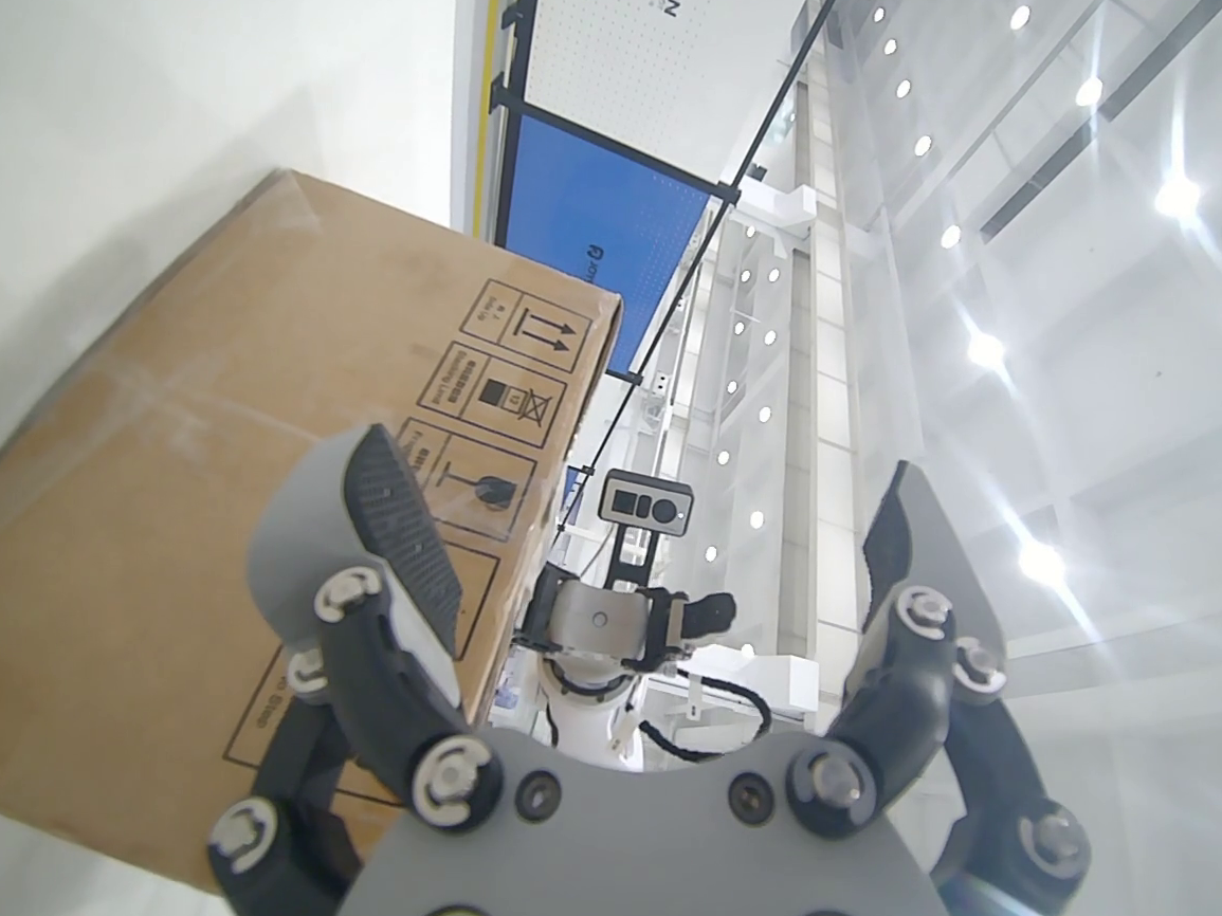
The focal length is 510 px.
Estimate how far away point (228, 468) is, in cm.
15.2
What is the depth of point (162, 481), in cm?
14.4
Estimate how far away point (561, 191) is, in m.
2.408
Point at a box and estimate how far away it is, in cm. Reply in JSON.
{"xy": [121, 698], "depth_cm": 11.9}
